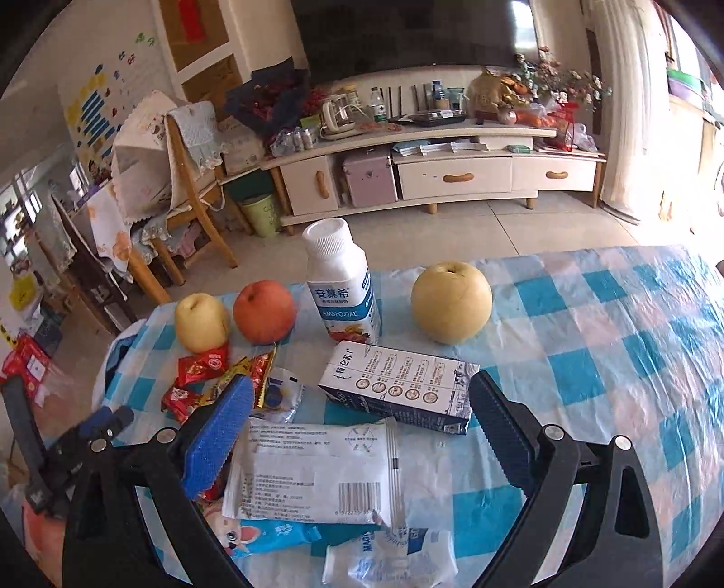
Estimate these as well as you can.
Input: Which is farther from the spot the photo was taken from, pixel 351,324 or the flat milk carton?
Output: pixel 351,324
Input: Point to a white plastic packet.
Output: 317,471
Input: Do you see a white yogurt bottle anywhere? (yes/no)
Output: yes
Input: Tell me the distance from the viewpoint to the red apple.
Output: 11.5 in
